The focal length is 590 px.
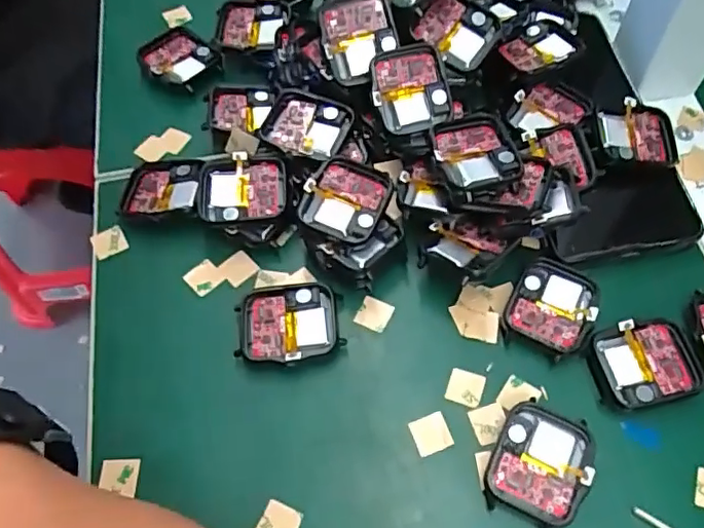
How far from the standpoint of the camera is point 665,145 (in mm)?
295

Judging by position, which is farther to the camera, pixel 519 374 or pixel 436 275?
pixel 436 275

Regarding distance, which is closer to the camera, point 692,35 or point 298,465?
point 298,465

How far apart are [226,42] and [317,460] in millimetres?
245

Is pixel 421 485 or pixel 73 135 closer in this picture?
pixel 421 485

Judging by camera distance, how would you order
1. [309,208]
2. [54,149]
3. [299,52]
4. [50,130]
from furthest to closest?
[54,149]
[50,130]
[299,52]
[309,208]

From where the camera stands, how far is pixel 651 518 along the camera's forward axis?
22.8 centimetres

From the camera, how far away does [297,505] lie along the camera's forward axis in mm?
243

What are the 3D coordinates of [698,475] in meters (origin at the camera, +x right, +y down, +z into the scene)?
(0.143, 0.087, 0.236)

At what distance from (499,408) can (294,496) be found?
0.308 ft

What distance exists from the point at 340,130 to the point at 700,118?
8.06 inches

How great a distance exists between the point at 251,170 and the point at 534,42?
0.558 ft

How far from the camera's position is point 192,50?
1.188 feet

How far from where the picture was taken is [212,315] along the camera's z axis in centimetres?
28.8

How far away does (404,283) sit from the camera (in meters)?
0.289

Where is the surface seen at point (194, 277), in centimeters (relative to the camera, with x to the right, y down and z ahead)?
(-7.6, 0.7, 29.5)

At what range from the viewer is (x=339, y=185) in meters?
0.286

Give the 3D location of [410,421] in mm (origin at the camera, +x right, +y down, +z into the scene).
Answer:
(25, 68, 256)

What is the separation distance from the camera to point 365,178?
11.38 inches

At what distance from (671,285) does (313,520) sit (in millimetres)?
206

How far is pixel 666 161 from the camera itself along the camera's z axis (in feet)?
0.948

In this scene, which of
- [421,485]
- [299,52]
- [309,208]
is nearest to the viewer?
[421,485]

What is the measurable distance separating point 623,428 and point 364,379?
0.113m
